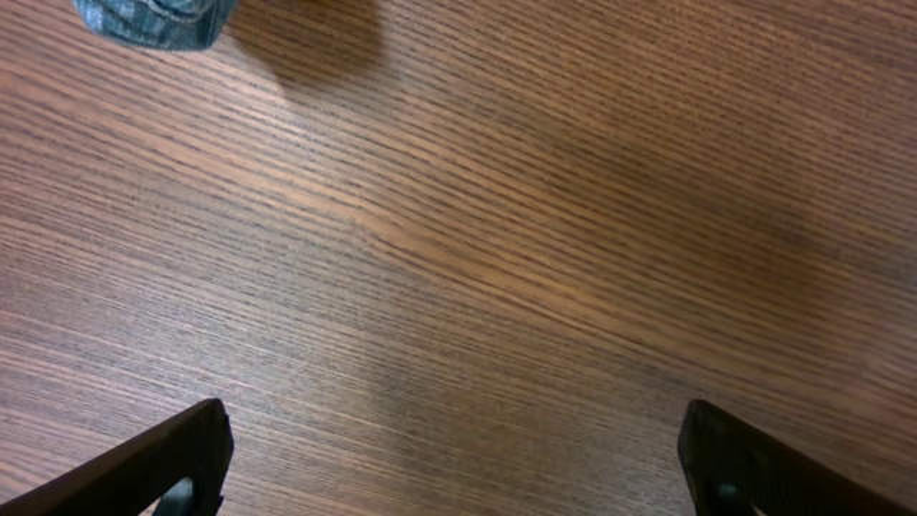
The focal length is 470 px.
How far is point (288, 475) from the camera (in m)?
0.17
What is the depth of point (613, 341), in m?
0.15
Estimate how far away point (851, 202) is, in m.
0.14
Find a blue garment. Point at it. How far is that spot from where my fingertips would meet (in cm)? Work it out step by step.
Where the fingertips would meet: pixel (453, 423), depth ≈ 9.5 cm
Blue garment: pixel (154, 23), depth ≈ 8.2 cm
Forward = object depth − fingertip depth = 8.2 − 9.5 = -1.3 cm
Right of the fingertips ≈ -5.3 cm
Down from the fingertips ≈ -7.6 cm
Distance = √(forward² + right² + down²) = √((-1.3)² + (-5.3)² + (-7.6)²) = 9.4 cm
